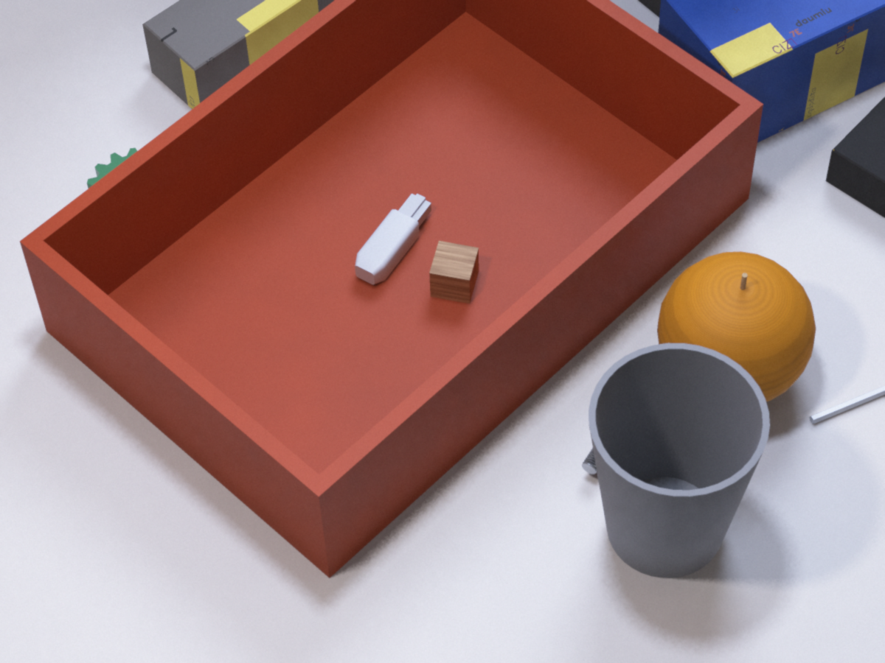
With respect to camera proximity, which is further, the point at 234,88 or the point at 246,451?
the point at 234,88

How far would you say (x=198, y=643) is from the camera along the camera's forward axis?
3.296 ft

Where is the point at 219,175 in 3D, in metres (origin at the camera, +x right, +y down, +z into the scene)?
(-0.112, -0.078, 1.122)

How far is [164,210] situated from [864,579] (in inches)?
15.05

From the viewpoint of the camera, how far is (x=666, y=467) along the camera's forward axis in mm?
1038

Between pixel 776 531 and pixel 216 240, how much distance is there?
318 mm

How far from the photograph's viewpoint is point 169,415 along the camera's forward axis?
104.1 cm

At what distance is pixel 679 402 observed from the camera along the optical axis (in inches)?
39.46

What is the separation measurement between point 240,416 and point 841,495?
0.932 feet

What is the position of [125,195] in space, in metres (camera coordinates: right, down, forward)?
(-0.152, -0.065, 1.069)

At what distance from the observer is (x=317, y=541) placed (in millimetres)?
1000

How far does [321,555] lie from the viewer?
1008mm

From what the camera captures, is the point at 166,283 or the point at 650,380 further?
the point at 166,283

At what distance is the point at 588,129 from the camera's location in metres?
1.163

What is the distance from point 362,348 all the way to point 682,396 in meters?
0.173

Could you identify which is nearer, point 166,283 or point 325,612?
point 325,612

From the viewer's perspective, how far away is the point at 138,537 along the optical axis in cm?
103.6
